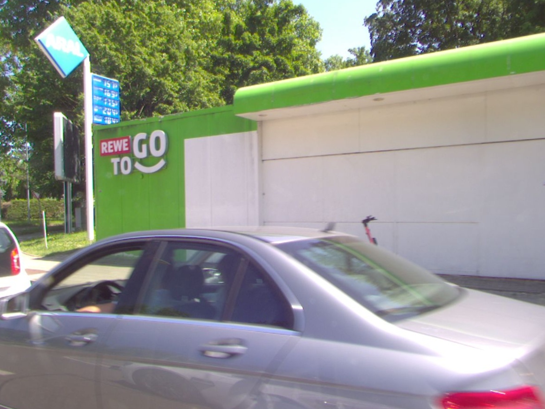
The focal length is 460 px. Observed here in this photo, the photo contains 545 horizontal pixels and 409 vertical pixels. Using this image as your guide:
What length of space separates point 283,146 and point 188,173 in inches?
109

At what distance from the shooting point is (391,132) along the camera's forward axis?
9353 millimetres

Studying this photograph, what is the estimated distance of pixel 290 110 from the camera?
9.53 metres

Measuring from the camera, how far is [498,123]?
833 centimetres

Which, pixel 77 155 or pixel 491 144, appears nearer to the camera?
pixel 491 144

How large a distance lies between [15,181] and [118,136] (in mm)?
73441

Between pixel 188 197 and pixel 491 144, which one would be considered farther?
pixel 188 197

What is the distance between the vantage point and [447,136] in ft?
28.7

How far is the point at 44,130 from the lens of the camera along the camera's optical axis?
25.5 metres

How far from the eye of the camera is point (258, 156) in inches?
427

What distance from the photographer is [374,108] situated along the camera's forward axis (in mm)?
9543

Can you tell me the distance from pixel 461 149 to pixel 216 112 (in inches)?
229

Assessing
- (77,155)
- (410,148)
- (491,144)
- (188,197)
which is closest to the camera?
(491,144)

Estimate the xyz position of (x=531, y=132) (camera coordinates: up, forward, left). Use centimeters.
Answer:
(122, 804, -454)

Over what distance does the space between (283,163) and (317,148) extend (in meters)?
0.92

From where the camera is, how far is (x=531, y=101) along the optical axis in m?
8.08

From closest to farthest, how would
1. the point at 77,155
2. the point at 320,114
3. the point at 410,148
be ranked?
the point at 410,148 < the point at 320,114 < the point at 77,155

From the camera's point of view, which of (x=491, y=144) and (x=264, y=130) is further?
(x=264, y=130)

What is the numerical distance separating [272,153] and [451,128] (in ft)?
13.1

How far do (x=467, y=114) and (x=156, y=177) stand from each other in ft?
26.0

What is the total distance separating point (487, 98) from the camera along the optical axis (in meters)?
8.43

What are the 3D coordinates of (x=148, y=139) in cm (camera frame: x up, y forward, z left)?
(172, 1257, 340)

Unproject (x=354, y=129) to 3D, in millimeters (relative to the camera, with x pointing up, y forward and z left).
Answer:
(1532, 9753, -1727)
